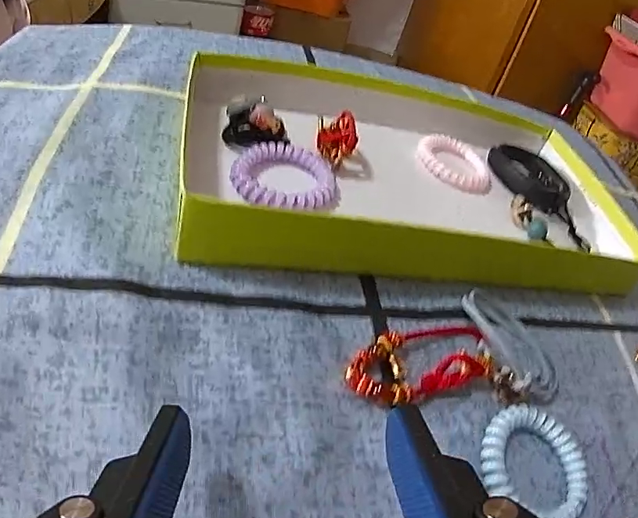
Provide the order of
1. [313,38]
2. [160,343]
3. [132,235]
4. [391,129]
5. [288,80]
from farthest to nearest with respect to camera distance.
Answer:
1. [313,38]
2. [391,129]
3. [288,80]
4. [132,235]
5. [160,343]

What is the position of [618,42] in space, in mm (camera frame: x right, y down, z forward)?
(689, -504, 868)

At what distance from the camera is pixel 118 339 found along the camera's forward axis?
153 millimetres

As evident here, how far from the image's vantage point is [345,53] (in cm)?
175.6

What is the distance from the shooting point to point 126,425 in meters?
0.13

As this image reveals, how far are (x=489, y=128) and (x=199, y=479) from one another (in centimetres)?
31.0

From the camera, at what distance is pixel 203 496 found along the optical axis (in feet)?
0.41

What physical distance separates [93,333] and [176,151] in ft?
0.40

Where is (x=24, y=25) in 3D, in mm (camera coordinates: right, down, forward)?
(-517, -435, 676)

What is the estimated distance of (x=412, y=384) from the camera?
0.575ft

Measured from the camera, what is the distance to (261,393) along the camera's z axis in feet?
0.51

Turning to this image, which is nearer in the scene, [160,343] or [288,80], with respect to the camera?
[160,343]

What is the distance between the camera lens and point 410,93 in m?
0.31

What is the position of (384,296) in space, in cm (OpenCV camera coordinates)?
(2.8, 1.6, 20.4)

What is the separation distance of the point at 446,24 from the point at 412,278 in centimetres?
136.5

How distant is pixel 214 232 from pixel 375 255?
0.218 feet

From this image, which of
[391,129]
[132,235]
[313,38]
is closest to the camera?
[132,235]

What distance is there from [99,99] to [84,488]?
8.96 inches

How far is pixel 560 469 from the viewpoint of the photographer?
0.538 feet

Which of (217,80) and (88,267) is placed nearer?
(88,267)

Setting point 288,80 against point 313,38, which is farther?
point 313,38

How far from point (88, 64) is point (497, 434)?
1.080ft

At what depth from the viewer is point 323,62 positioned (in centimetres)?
37.4
